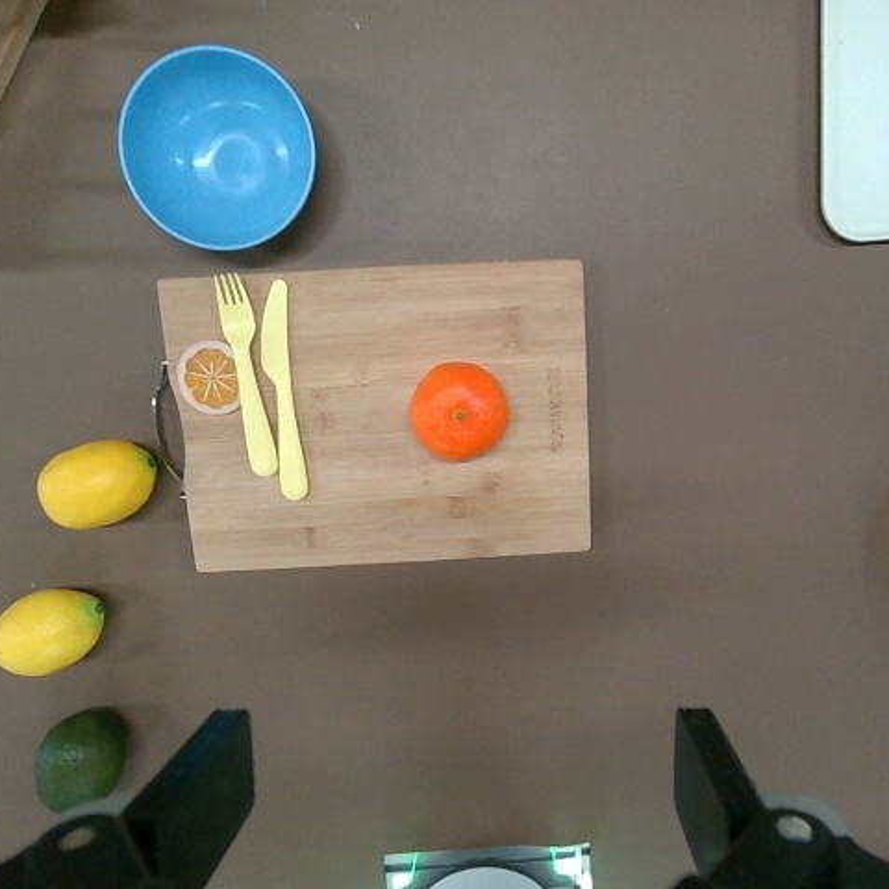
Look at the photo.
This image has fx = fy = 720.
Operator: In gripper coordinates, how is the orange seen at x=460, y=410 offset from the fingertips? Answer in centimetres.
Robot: Left by 2.7 centimetres / up by 6.1 centimetres / forward by 36.3 centimetres
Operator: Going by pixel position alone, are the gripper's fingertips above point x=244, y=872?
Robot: Yes
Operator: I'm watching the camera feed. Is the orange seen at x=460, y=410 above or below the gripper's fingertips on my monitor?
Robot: Above
